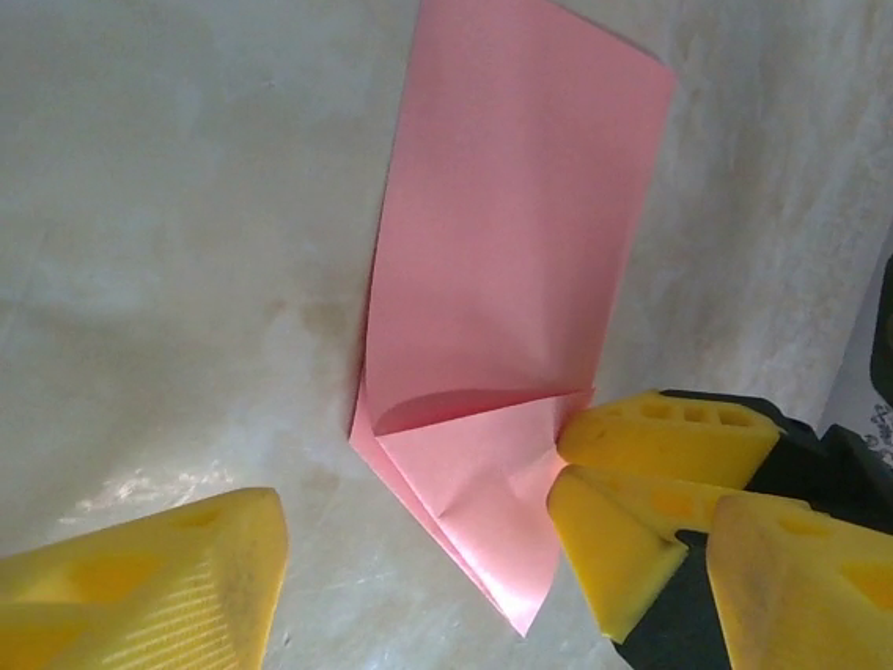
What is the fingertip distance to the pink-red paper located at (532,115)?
9.3 cm
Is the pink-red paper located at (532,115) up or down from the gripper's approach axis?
up
